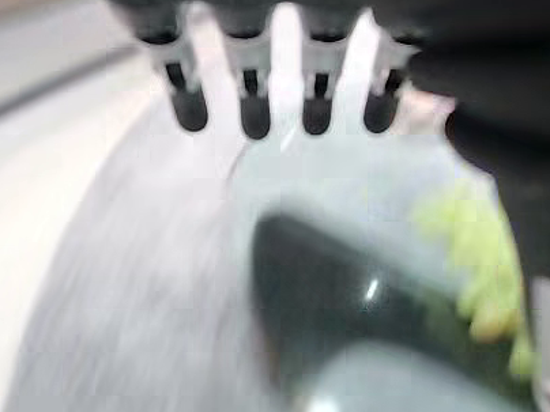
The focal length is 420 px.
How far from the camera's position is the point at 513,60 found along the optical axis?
0.044 m

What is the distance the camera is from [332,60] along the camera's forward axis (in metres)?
0.118

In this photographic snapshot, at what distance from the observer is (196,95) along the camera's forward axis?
13.6cm

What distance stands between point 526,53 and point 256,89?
111mm

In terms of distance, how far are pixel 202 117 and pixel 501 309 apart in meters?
0.289

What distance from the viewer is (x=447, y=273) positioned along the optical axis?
0.375m

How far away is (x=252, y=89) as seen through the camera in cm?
15.1

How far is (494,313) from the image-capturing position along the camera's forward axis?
1.077 ft

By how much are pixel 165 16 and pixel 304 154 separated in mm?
402

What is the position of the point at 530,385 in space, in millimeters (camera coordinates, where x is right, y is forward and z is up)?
(190, 307, -134)

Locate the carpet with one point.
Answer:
(117, 392)

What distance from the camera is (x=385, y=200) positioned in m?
0.444

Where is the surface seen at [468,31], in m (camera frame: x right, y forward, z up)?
(0.021, 0.047, 0.019)

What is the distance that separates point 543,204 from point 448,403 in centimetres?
35.0

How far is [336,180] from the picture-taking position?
466 mm
